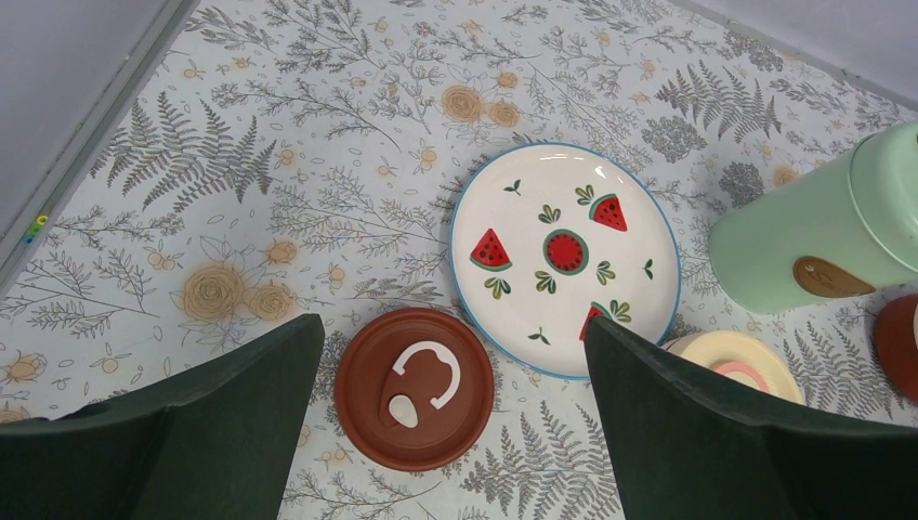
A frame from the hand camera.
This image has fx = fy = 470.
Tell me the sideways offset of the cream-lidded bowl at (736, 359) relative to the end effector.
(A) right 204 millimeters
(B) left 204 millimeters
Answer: (A)
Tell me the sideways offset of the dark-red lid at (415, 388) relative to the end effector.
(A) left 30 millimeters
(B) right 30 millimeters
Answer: (A)
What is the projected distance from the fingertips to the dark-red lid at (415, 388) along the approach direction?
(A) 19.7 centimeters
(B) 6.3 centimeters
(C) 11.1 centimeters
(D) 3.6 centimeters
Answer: (B)
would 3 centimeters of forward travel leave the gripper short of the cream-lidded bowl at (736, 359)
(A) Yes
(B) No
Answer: (A)
